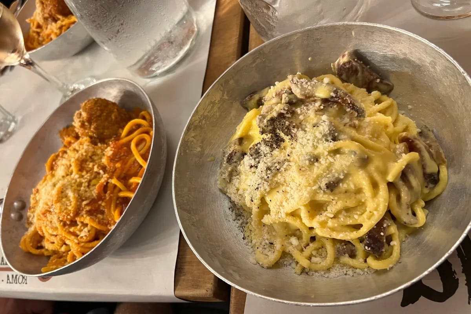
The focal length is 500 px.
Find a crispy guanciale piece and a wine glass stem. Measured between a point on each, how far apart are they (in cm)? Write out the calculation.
Crispy guanciale piece: at (360, 73), depth: about 31.6 cm
Wine glass stem: at (44, 75), depth: about 46.7 cm
Difference across the image: about 25.9 cm
Depth difference = 46.7 - 31.6 = 15.1 cm
Straight-line distance = sqrt(difference across the image^2 + depth difference^2) = sqrt(25.9^2 + 15.1^2) = 30.0 cm
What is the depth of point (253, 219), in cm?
31.1
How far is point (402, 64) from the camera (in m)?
0.307
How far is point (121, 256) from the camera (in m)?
0.365
